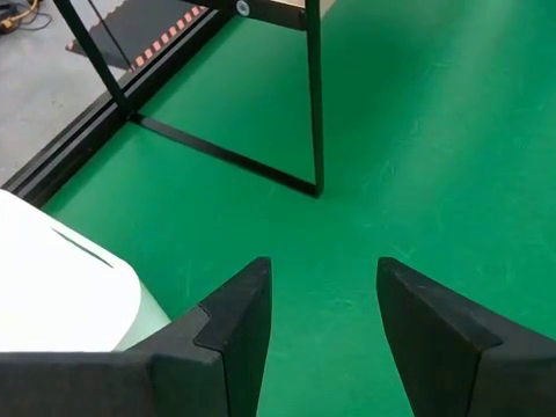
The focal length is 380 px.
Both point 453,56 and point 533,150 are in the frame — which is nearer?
point 533,150

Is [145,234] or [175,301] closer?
[175,301]

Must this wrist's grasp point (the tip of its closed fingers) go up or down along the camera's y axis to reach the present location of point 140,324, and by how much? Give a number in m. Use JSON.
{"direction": "down", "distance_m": 0.033}

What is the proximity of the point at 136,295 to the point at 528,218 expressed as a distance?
9.96 inches

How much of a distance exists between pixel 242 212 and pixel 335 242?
73 mm

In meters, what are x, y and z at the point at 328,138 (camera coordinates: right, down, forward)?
(0.042, -0.058, 0.312)

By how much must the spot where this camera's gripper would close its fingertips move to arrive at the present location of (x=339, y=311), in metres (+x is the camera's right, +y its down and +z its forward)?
(0.025, 0.045, 0.126)

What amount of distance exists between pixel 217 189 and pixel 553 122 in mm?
275

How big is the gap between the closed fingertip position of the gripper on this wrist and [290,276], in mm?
145

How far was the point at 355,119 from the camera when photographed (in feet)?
1.049

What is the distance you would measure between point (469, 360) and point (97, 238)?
284 mm

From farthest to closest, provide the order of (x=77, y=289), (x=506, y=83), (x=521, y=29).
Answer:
1. (x=521, y=29)
2. (x=506, y=83)
3. (x=77, y=289)

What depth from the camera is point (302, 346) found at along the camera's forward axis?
0.226 metres

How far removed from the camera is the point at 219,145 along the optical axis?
32.3cm

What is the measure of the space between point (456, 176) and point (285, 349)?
0.580 feet

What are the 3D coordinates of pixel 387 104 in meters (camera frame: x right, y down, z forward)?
(0.095, -0.090, 0.324)

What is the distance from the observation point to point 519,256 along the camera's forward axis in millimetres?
238

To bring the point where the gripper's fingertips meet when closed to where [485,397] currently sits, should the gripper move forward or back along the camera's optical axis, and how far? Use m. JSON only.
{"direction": "back", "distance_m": 0.053}

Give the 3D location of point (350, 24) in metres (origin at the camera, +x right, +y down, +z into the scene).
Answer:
(0.076, -0.193, 0.392)

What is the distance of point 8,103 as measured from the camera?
1.866 m

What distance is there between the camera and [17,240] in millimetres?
234

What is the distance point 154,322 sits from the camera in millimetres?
188

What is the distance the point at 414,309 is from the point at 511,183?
24.0cm

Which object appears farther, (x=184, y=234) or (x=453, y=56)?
(x=453, y=56)

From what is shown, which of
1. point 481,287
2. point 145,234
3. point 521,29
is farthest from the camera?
point 521,29

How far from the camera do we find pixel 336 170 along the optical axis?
0.293 meters

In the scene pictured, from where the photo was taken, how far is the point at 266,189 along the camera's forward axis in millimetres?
292
